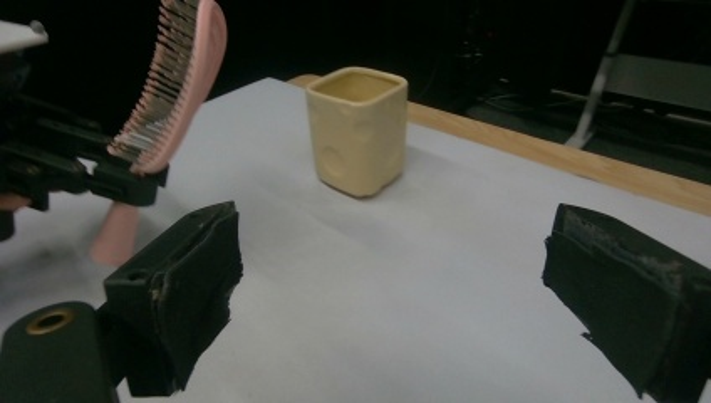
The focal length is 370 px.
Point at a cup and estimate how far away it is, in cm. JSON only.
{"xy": [359, 130], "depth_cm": 33.1}
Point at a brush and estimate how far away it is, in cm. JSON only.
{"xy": [176, 79], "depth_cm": 21.5}
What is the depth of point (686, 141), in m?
1.586
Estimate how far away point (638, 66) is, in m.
1.347
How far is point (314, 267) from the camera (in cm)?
31.8
